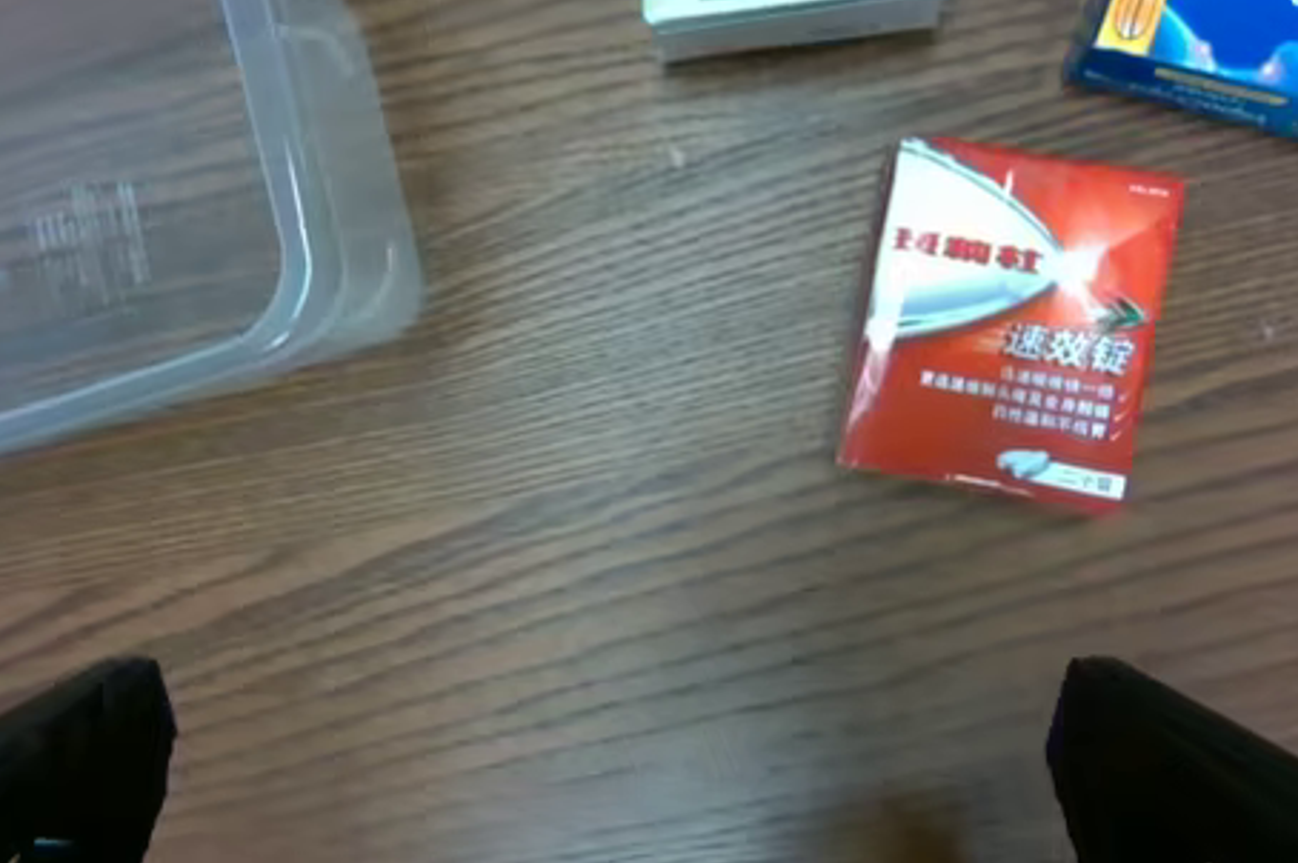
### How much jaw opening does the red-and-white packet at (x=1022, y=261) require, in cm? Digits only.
6.9

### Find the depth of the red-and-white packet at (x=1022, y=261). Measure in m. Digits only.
0.235

